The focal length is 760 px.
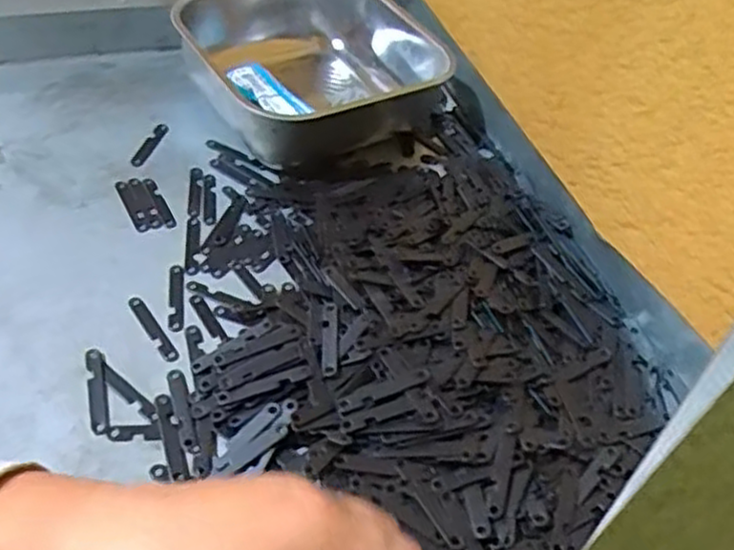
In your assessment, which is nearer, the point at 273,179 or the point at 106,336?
the point at 106,336

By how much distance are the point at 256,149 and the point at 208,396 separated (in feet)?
0.694

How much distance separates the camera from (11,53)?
56.9 cm

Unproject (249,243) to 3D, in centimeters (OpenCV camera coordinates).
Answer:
(-7.7, -2.1, 49.4)

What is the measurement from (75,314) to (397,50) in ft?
1.204

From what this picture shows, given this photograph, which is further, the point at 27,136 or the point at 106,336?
the point at 27,136

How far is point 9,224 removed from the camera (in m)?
0.470

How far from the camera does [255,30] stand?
0.621 meters

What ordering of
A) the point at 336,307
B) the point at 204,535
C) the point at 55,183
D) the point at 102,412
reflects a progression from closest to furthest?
the point at 204,535 < the point at 102,412 < the point at 336,307 < the point at 55,183

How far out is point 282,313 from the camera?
1.462ft

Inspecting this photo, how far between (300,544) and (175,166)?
0.338 meters

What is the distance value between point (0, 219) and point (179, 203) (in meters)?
0.113

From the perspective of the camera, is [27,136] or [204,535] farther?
[27,136]

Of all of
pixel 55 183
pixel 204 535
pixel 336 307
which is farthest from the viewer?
pixel 55 183

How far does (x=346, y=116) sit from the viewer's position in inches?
20.25

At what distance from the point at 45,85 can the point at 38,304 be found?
0.220 m

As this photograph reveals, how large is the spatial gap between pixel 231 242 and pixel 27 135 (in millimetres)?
178

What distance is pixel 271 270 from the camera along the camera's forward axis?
476 millimetres

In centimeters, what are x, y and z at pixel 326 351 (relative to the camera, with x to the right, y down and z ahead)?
(-2.2, 4.2, 42.0)

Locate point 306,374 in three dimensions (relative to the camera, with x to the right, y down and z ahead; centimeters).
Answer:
(-3.3, 5.3, 40.9)

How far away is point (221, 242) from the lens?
0.489 m

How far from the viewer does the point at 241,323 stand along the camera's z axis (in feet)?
1.443

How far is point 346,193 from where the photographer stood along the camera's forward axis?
0.528 m
